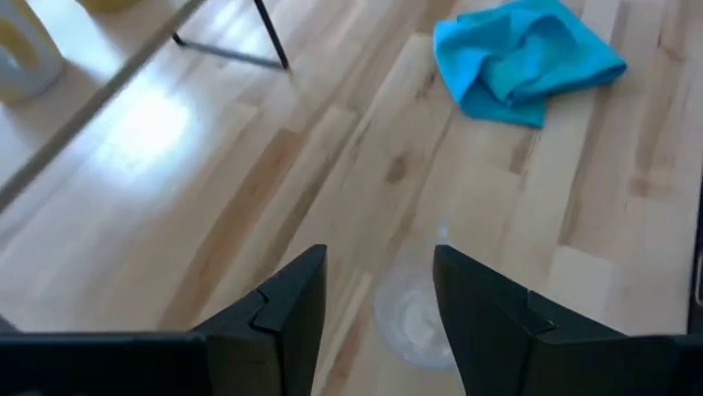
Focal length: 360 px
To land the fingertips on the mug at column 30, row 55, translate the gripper 258 millimeters to the left, 68 millimeters up and 194 millimeters forward.
